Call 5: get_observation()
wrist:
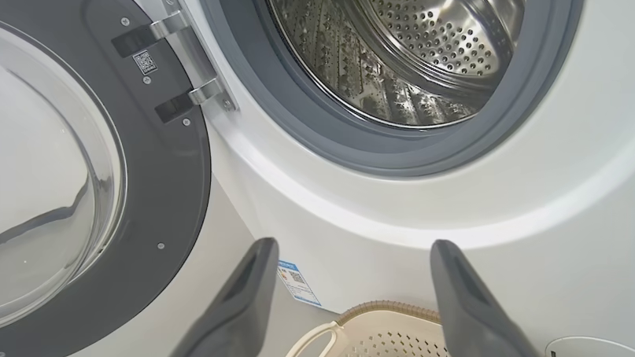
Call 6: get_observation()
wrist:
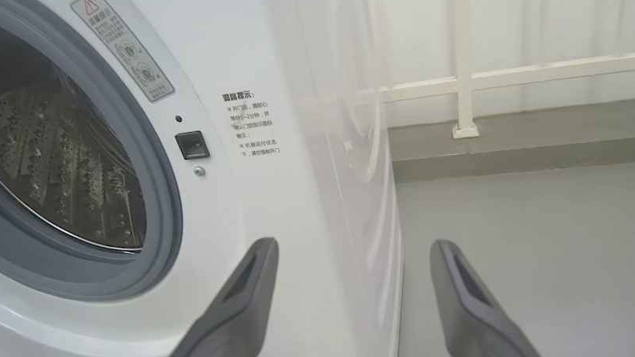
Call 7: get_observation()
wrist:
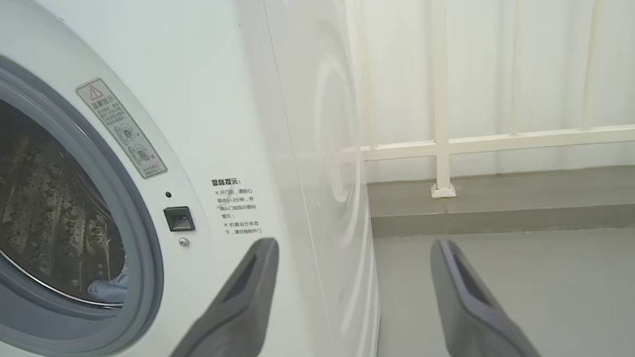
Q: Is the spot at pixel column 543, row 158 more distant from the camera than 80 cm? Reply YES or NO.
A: YES
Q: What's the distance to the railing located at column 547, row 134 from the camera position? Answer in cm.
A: 95.9
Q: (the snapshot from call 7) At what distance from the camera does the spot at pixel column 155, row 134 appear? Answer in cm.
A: 29.1
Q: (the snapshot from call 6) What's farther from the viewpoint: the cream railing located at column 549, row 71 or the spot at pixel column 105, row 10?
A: cream railing located at column 549, row 71
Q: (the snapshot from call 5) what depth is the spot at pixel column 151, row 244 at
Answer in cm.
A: 44.4
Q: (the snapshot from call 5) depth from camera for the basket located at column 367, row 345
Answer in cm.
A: 46.0
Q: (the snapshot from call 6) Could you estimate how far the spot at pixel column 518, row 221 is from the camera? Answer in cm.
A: 82.4
